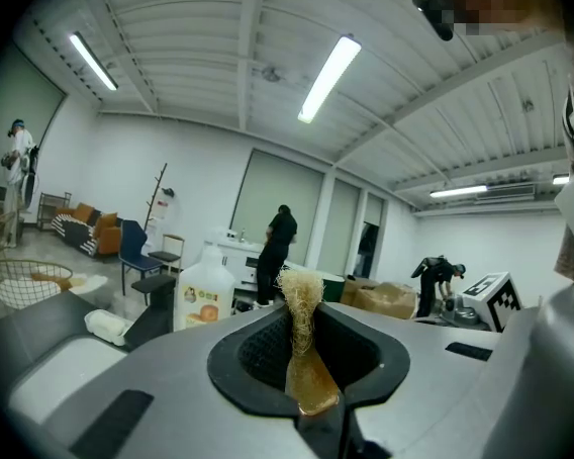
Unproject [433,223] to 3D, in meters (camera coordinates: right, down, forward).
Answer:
(4.149, -0.159, 3.279)

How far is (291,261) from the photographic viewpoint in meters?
3.03

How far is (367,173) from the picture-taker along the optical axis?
302.8 centimetres

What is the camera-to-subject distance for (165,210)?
2.27m

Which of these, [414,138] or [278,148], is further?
[278,148]

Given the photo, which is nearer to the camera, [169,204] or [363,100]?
[363,100]

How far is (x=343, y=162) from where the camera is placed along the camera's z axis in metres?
2.71

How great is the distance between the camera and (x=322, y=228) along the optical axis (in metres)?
3.07

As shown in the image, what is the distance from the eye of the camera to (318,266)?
10.264 ft

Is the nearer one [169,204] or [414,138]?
[414,138]

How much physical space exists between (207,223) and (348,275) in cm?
272.4

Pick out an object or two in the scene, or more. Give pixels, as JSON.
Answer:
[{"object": "loofah scrubber", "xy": [301, 314]}]

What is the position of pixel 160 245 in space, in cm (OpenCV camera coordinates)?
(-210.2, 25.6, 218.1)

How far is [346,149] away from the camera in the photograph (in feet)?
8.37

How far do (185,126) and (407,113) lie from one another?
11.821 feet

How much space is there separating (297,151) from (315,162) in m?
0.45

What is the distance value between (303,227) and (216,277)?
9.403 feet

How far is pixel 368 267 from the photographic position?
11.892 ft
